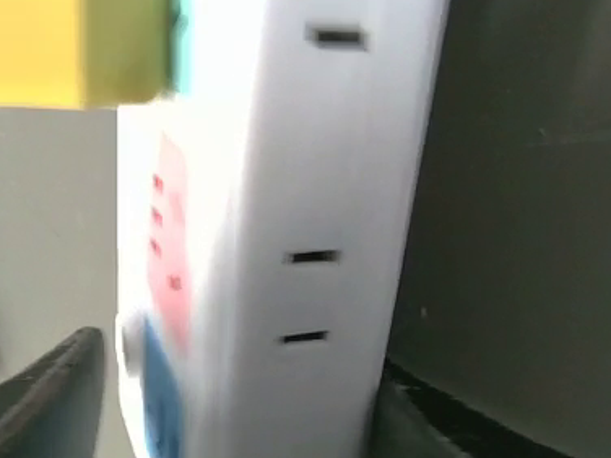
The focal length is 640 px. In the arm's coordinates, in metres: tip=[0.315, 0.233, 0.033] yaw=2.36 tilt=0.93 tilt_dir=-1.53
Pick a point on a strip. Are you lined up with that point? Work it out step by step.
Strip: at (259, 267)
Going straight down, the gripper lands at: (217, 340)
Gap right in the picture: about 0.039 m
Gap up in the picture: about 0.034 m
Picture right, in the arm's axes = (cos(yaw), sin(yaw)) = (cos(2.36), sin(2.36)) = (-0.710, 0.704)
Picture up, in the arm's axes = (-sin(yaw), cos(yaw)) = (-0.704, -0.710)
Move = gap right * picture right + gap up * picture up = 0.039 * (-0.710, 0.704) + 0.034 * (-0.704, -0.710) = (-0.052, 0.003) m
Target = tip + move = (0.315, 0.233) + (-0.052, 0.003) = (0.263, 0.236) m
Distance to move = sqrt((-0.052)^2 + 0.003^2) = 0.052 m
Lined up (within 0.02 m)? 0.052 >= 0.02, so no
